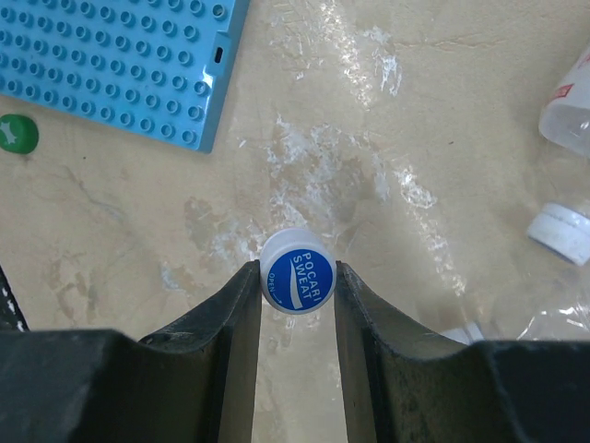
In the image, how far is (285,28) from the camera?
0.237m

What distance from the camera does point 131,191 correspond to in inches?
10.62

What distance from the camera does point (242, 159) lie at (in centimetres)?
25.0

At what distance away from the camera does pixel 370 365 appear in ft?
0.237

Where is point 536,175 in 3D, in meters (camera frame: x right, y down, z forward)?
(0.140, -0.031, 0.215)

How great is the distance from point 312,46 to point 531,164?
154 mm

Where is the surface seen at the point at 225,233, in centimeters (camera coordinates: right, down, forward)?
(-5.5, 0.5, 25.8)

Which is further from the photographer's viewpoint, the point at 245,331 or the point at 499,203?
the point at 499,203

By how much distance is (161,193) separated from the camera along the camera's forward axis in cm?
26.5

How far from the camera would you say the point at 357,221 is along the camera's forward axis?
0.782ft

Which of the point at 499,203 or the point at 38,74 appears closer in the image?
the point at 499,203

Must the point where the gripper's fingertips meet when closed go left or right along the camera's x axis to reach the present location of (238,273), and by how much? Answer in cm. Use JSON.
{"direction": "left", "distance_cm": 2.1}

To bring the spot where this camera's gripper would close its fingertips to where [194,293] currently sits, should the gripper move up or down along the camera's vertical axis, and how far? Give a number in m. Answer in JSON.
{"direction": "down", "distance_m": 0.031}

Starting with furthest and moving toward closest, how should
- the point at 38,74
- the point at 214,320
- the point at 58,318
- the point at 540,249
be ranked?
the point at 58,318, the point at 38,74, the point at 540,249, the point at 214,320

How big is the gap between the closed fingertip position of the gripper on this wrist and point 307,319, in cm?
11.2

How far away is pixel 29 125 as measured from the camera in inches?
10.83

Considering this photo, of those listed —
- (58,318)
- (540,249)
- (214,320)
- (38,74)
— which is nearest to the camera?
(214,320)

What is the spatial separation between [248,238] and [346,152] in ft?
0.291

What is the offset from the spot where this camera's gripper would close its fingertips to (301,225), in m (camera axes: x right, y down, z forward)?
(0.001, -0.019, 0.097)

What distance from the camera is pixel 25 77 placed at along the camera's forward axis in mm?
257

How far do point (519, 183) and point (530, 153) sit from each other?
18 millimetres

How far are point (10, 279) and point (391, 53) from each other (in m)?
0.344

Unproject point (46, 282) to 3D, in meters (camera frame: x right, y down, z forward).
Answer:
(-0.208, 0.045, 0.292)

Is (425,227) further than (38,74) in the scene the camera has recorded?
No

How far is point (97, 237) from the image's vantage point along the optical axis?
0.279 meters

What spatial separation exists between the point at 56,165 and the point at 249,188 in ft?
0.524

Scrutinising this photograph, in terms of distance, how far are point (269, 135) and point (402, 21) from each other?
109 millimetres
